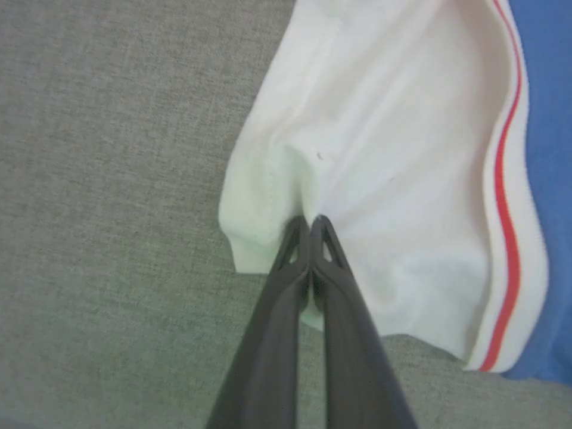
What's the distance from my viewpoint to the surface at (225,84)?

105 millimeters

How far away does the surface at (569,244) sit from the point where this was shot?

101 millimeters

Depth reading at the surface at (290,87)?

102 millimeters

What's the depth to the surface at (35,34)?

109 millimeters

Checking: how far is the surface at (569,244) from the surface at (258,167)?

119 millimeters

